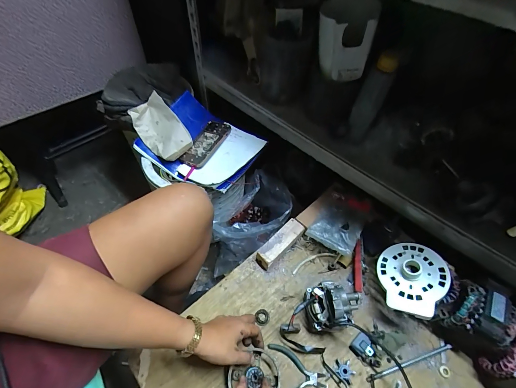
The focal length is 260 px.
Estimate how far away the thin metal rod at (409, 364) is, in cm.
47.2
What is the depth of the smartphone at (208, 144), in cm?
74.2
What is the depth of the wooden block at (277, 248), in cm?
58.4
